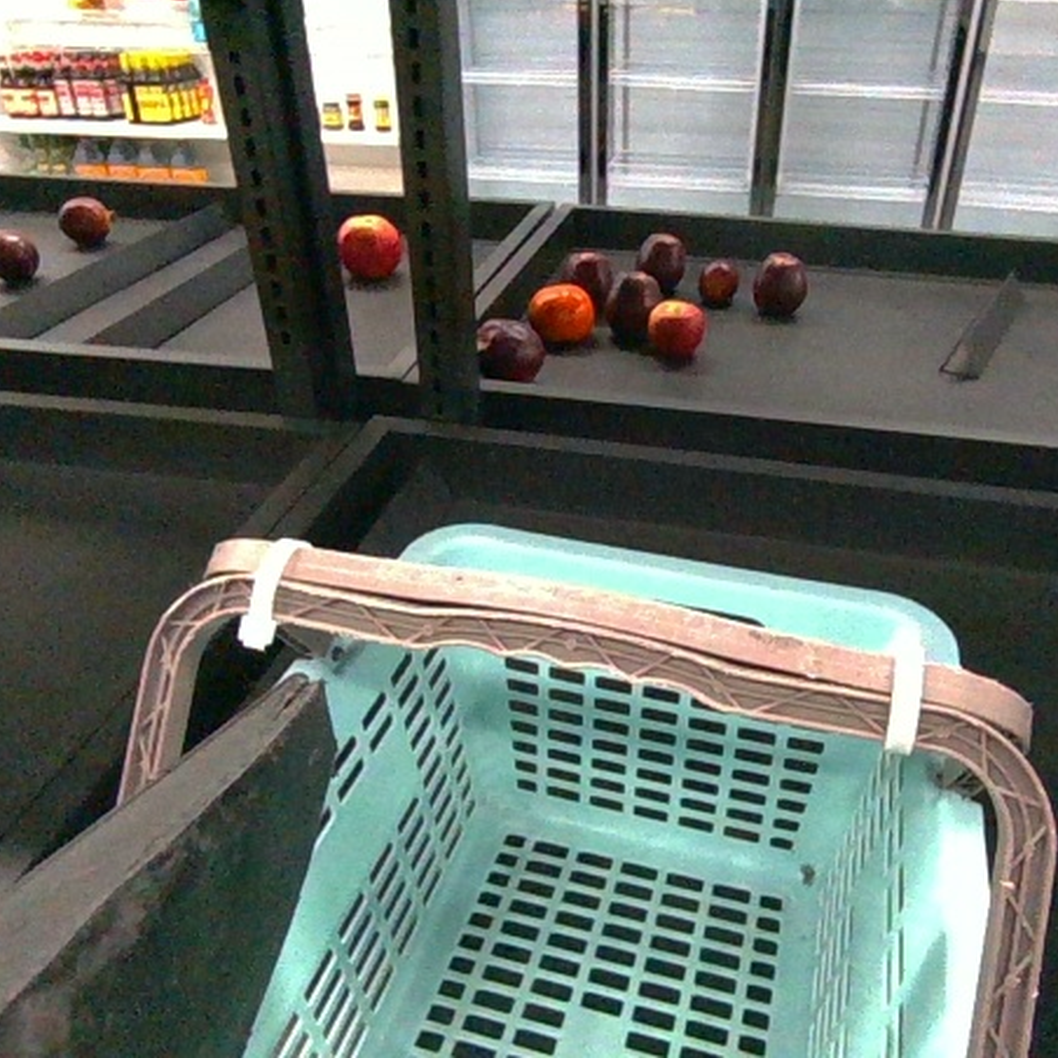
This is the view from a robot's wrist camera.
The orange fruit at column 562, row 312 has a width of 9cm.
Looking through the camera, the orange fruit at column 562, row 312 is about 126cm away.
